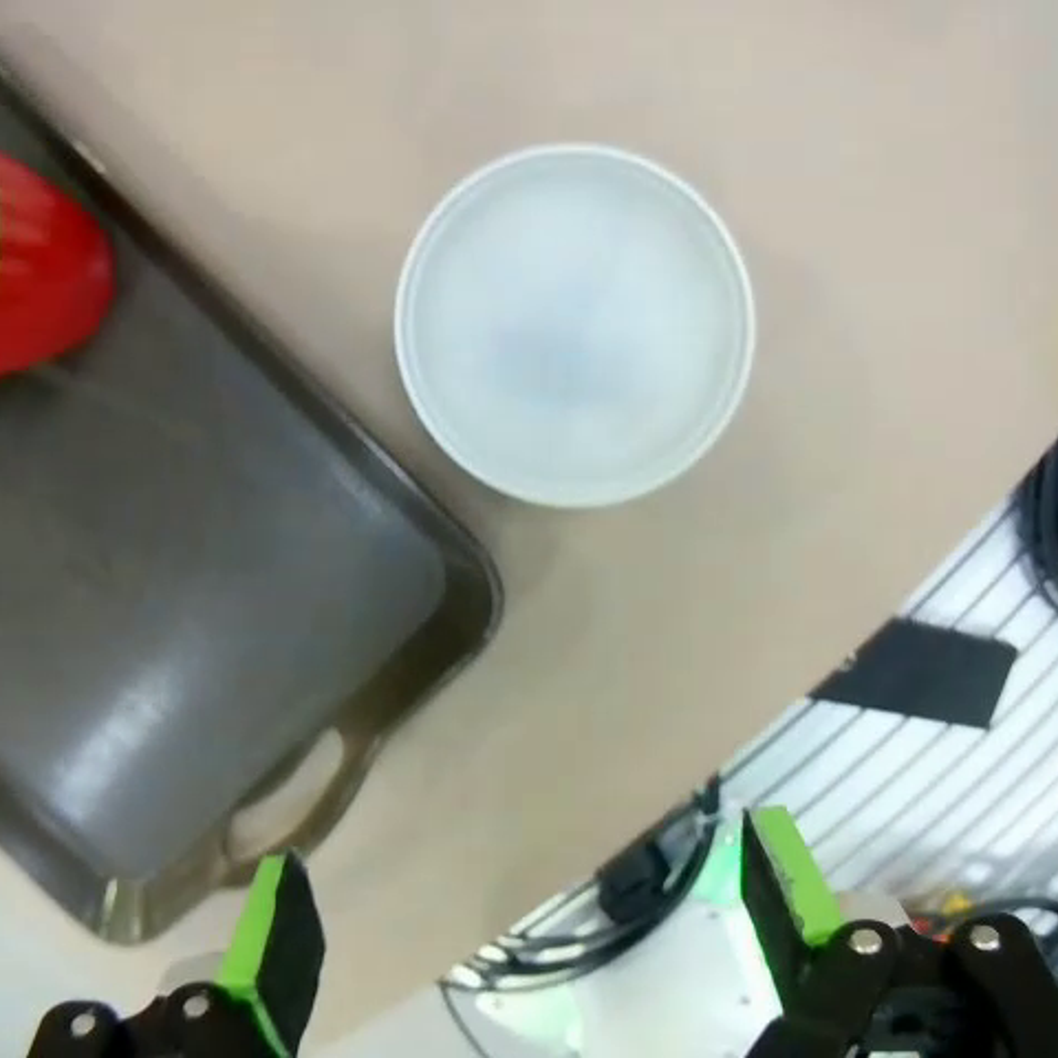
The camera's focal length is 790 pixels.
- The tray @ x=115, y=664 is fixed in place; which horizontal direction should the white bowl @ x=574, y=325 be shifted to reach it?
1: right
2: left
- 2
- Can you confirm whether the white bowl @ x=574, y=325 is narrower than 9 inches?
1: No
2: Yes
- 2
- To be placed on the tray @ x=115, y=664, does the white bowl @ x=574, y=325 have to go down or up in the frame?
1: up
2: down
- 2
